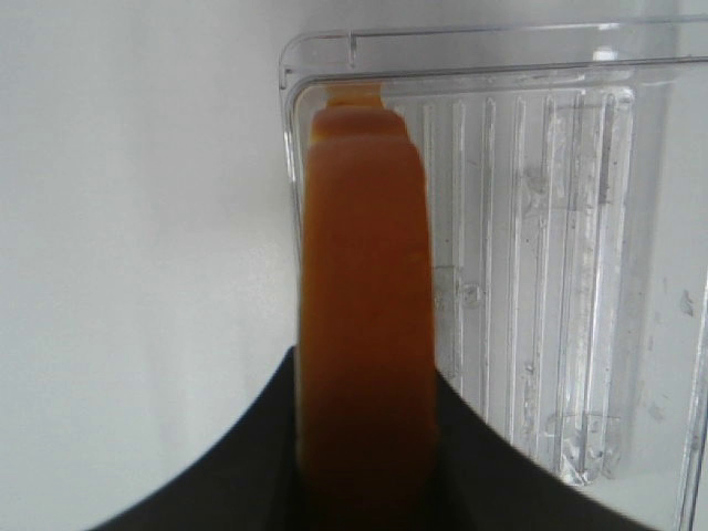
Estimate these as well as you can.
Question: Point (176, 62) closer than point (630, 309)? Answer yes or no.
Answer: yes

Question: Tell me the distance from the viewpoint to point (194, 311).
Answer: 21.5 cm

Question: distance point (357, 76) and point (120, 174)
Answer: 9.3 cm

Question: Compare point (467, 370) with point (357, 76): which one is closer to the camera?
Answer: point (357, 76)

